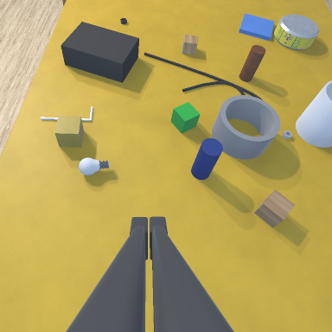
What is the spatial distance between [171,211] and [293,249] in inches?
6.63

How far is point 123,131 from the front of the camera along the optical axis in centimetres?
44.4

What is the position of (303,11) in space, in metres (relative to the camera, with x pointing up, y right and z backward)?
(0.392, 0.347, -0.720)

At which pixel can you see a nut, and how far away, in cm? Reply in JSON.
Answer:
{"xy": [288, 135], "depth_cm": 48.6}

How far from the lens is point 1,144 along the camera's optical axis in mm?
1167

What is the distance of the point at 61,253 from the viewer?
0.333m

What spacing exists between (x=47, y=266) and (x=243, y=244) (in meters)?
0.249

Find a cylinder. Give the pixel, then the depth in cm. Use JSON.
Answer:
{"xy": [207, 158], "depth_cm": 36.9}

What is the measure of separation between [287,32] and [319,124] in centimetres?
26.5

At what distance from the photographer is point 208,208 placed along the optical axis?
393mm

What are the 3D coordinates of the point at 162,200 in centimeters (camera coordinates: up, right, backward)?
(-4.9, -0.5, -38.9)

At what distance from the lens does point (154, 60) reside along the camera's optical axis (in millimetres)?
547

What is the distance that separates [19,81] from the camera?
4.511 feet

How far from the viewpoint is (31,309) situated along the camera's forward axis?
29.7cm

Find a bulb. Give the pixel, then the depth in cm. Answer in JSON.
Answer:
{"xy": [91, 166], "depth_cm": 37.8}

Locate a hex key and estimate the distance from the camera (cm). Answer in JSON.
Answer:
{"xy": [84, 119], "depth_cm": 44.3}

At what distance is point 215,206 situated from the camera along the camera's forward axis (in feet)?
1.300

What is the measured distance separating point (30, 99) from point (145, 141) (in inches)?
8.40

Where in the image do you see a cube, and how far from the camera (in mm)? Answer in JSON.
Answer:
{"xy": [274, 208], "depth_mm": 371}
